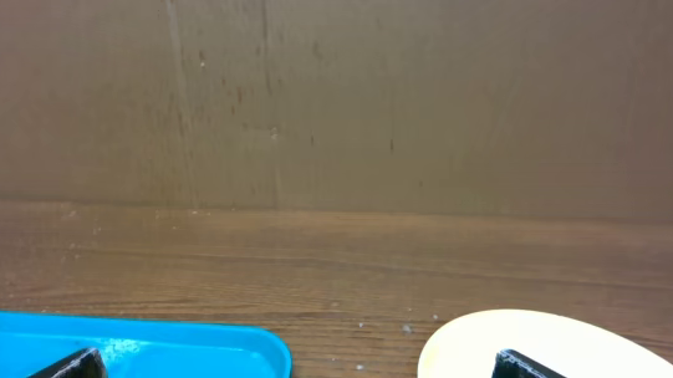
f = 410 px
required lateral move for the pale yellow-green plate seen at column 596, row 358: right
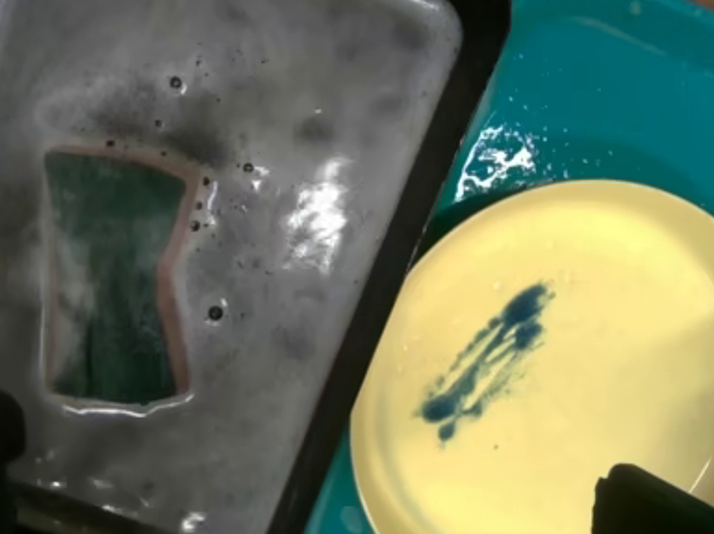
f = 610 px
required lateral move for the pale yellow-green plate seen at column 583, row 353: right
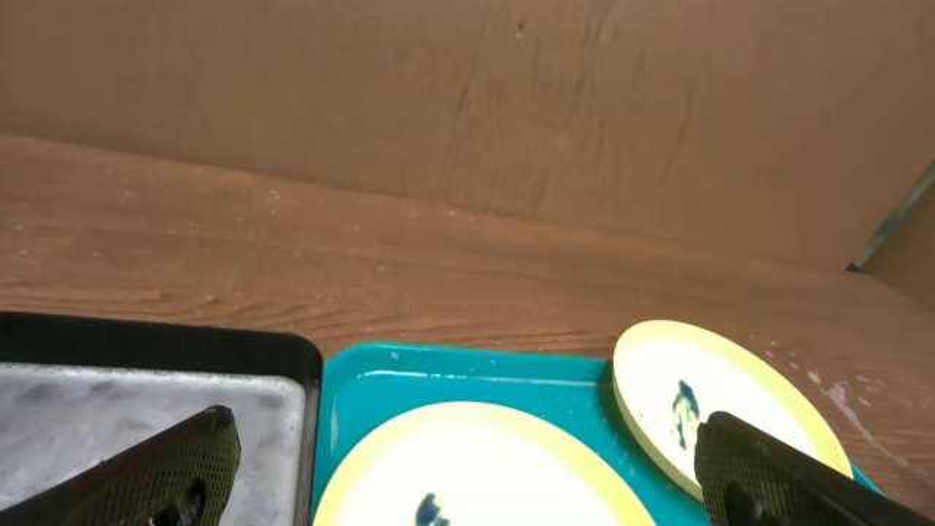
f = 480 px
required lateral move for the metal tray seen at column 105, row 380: left
